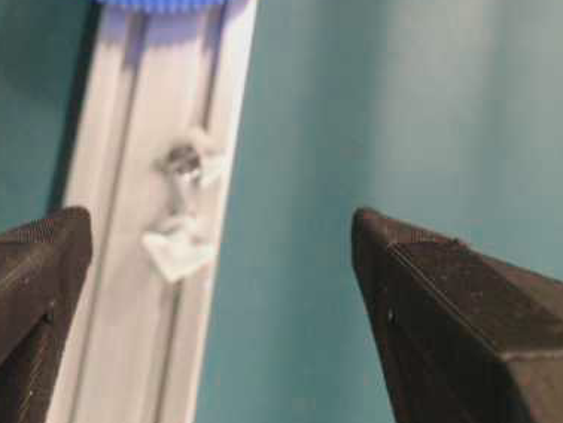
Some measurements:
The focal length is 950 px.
<question>How far away from the viewer does the point at <536, 121> sit? Measure in cm. Number only.</question>
<answer>40.9</answer>
<question>Is the gap between the camera and the point at <51, 73> smaller than 80 cm?</question>
<answer>yes</answer>
<question>The point at <172, 410> or the point at <492, 198>, farther from camera?</question>
<answer>point at <492, 198></answer>
